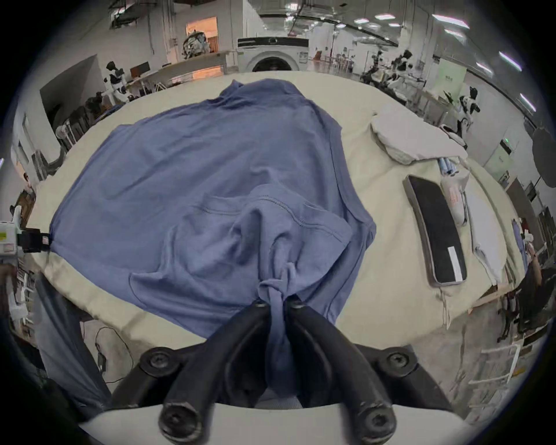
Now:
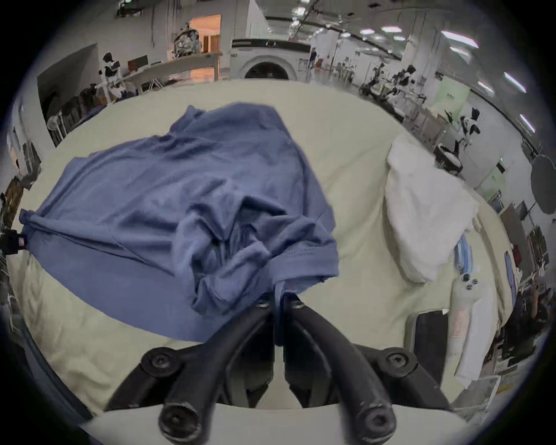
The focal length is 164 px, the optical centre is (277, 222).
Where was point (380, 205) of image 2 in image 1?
[368, 128]
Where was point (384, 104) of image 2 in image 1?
[385, 90]
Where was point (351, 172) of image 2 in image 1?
[347, 114]
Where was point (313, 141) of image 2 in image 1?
[320, 101]
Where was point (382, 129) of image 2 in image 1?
[373, 98]
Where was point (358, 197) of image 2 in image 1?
[353, 124]
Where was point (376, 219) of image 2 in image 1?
[366, 133]
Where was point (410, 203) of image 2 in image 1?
[388, 124]
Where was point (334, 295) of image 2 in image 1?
[345, 158]
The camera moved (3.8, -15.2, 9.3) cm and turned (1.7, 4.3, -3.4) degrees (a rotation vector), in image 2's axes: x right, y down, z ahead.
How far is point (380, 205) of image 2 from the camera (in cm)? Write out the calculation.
Same point in image 1: (368, 128)
Lens distortion: too large to triangulate
Depth by eye ≈ 19.6 cm
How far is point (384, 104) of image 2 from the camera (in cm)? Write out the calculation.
Same point in image 1: (385, 90)
Lens distortion: too large to triangulate
Depth by eye ≈ 255.1 cm
